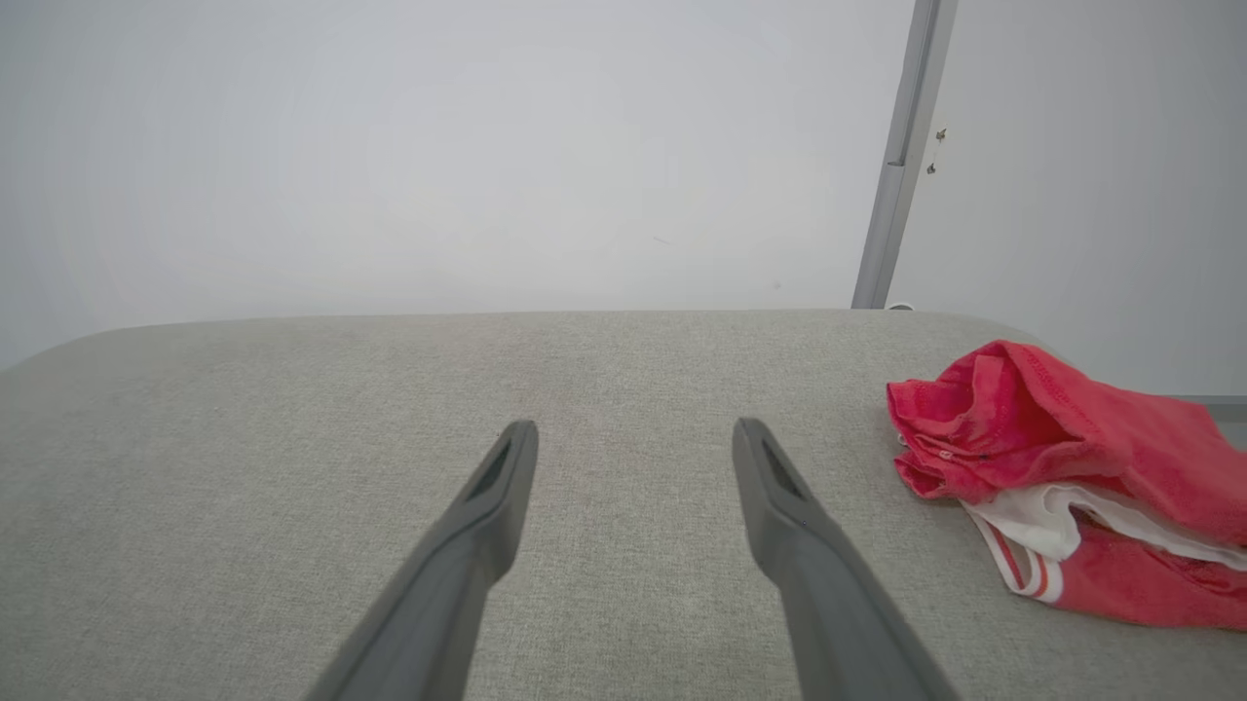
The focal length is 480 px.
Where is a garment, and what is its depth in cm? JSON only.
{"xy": [1071, 466], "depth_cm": 19.0}
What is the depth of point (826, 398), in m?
0.33
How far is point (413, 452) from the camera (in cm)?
30.2
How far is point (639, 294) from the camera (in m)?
0.66
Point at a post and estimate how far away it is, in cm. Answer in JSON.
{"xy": [902, 155], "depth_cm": 54.4}
